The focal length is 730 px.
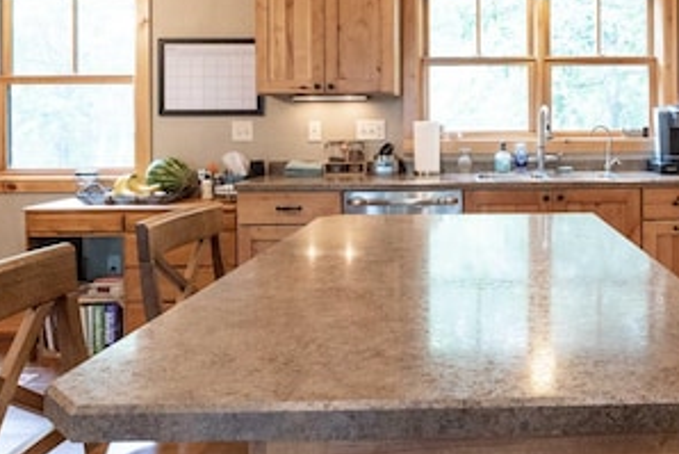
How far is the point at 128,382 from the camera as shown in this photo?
36.5 inches

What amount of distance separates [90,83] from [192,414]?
412 centimetres

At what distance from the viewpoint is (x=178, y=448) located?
1.52 meters

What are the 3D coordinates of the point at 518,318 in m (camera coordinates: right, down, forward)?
(0.26, 0.13, 1.07)

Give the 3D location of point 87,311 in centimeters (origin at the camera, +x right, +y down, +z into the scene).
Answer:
(-120, 39, 407)

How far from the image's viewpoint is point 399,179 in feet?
12.8

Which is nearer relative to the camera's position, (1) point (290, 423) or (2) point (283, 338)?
(1) point (290, 423)

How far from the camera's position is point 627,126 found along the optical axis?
4158mm

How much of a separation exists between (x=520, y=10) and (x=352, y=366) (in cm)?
374

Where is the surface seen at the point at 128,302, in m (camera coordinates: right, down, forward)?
(-1.00, 0.34, 3.99)

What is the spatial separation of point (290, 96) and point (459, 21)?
3.62 feet

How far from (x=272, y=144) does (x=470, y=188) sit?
52.6 inches

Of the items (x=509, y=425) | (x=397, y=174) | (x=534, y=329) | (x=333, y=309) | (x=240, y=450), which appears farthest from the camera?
(x=397, y=174)

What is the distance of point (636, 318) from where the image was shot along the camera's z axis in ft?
3.39

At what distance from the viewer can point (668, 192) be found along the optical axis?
11.3 feet

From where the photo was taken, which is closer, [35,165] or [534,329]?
[534,329]

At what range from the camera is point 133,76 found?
4510 mm

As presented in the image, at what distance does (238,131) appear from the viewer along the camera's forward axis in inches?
174

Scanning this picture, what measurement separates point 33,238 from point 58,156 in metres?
0.77

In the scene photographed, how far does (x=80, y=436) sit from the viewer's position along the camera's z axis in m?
0.86

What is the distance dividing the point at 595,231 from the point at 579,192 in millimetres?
1754

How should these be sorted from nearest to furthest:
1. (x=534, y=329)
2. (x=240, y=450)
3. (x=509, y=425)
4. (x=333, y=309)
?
(x=509, y=425)
(x=534, y=329)
(x=333, y=309)
(x=240, y=450)

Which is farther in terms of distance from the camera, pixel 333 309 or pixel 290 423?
pixel 333 309
